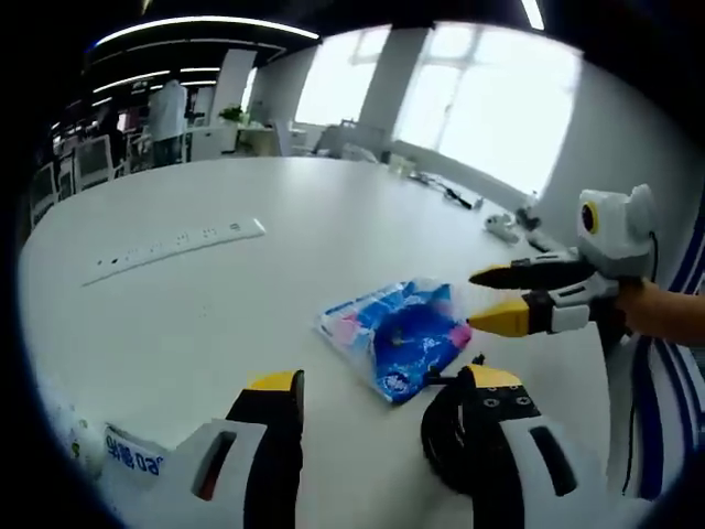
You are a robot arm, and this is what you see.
> The surface at (x=299, y=217) closer than 0.5 m to the lens? Write 1 for yes and 0 for no.
1
> The surface at (x=264, y=423) closer than 0.03 m to the lens? Write 1 for yes and 0 for no.
0
> The surface at (x=261, y=111) closer than 2 m to the lens? Write 1 for yes and 0 for no.
0
> The surface at (x=447, y=108) closer than 1 m to the lens? Write 1 for yes and 0 for no.
0
> The surface at (x=220, y=143) closer than 0.98 m to the lens? Write 1 for yes and 0 for no.
0
> The surface at (x=245, y=228) closer than 0.48 m to the lens? Write 1 for yes and 0 for no.
1
